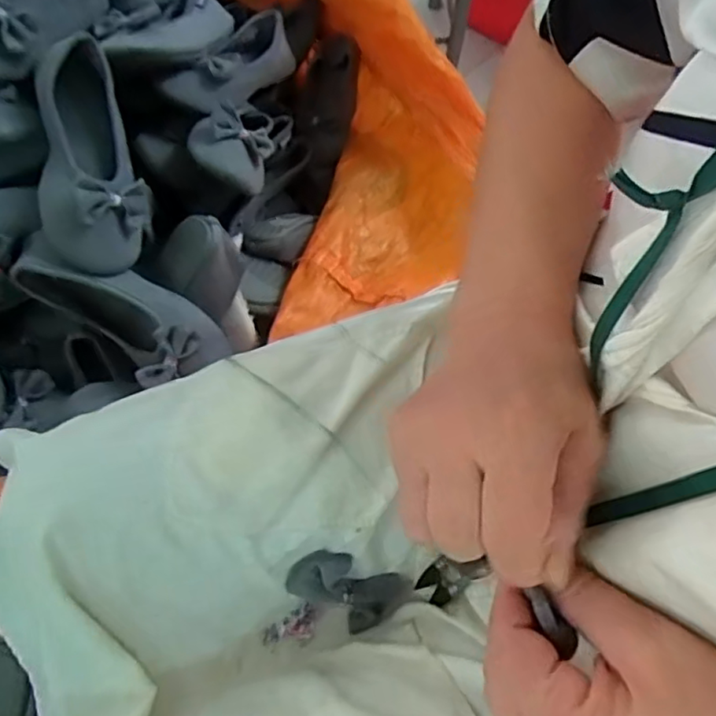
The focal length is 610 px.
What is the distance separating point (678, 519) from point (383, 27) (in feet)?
2.64

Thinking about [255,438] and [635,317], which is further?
[255,438]

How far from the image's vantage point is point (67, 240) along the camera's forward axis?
0.58 m

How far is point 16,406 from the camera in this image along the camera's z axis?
2.082 ft

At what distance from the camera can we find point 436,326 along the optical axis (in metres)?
0.40

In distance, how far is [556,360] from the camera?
253 mm

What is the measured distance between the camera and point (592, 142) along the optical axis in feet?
1.04

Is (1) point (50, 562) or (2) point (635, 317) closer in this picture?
(2) point (635, 317)

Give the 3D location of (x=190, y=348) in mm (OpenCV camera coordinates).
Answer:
(-167, -9, 603)

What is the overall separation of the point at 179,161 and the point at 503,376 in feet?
2.04

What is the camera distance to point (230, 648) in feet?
1.26

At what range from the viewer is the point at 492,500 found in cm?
21.8

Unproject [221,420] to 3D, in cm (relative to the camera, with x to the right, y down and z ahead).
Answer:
(-7.9, 3.6, 35.3)

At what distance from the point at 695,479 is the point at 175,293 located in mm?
537

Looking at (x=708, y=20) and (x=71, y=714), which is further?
(x=71, y=714)

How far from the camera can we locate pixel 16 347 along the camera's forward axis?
714 mm

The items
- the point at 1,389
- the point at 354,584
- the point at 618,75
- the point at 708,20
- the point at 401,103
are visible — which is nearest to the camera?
the point at 708,20

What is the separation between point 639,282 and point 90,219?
0.53 metres

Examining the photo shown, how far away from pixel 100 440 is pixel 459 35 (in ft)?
3.09

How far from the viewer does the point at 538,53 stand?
1.080ft

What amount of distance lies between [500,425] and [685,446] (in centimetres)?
6.5

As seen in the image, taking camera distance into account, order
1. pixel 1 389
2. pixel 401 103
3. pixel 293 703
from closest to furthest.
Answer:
pixel 293 703 → pixel 1 389 → pixel 401 103

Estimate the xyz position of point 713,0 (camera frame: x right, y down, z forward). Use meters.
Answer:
(0.116, -0.117, 0.198)
